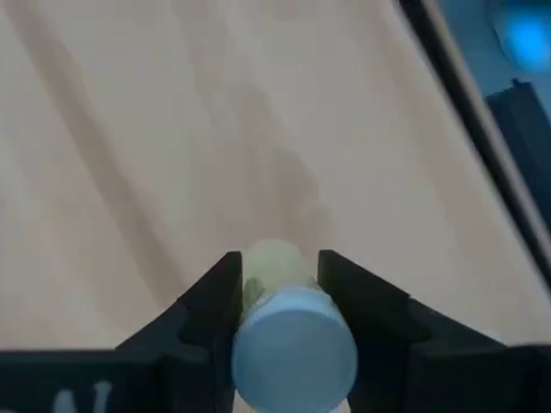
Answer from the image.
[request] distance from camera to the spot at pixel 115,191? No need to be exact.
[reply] Around 0.27 metres.
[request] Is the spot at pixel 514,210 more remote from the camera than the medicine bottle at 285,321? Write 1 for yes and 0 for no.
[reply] 1
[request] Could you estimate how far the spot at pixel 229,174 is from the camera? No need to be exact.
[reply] Around 0.23 metres.
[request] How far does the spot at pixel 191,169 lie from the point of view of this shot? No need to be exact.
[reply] Around 0.23 metres.
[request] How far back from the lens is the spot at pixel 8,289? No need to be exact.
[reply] Around 0.27 metres.
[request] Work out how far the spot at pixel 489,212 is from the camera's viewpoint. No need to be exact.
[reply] Around 0.23 metres.
